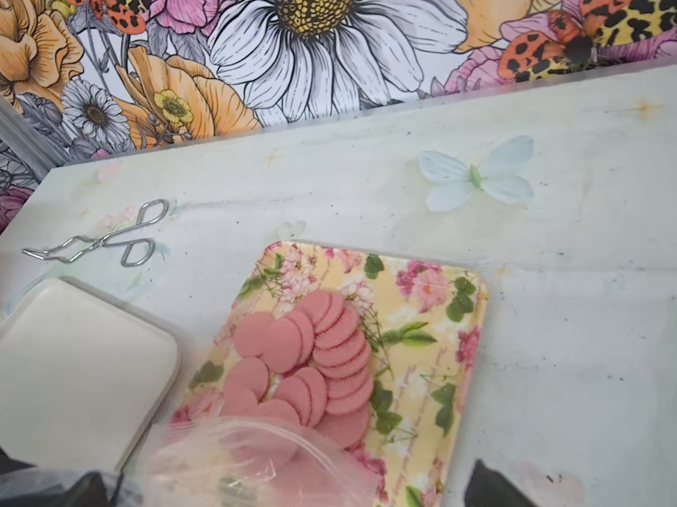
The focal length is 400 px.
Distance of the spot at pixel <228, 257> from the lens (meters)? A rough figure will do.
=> 0.44 metres
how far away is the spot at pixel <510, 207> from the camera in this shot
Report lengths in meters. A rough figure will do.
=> 0.37 metres
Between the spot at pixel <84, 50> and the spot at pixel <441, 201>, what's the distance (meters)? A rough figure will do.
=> 0.56 metres
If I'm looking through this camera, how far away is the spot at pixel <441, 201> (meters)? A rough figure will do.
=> 0.40 metres
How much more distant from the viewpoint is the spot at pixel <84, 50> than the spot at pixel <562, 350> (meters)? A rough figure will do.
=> 0.27 metres
